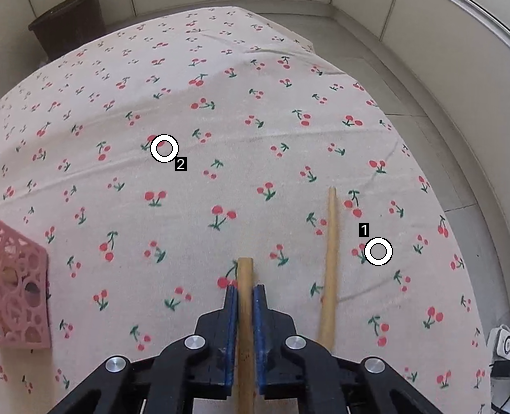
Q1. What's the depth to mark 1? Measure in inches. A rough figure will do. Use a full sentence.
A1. The camera is separated from mark 1 by 5 inches.

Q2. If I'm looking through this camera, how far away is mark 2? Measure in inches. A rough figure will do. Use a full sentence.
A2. Mark 2 is at a depth of 6 inches.

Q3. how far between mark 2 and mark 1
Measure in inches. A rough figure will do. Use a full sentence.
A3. Mark 2 and mark 1 sit about 6 inches from each other.

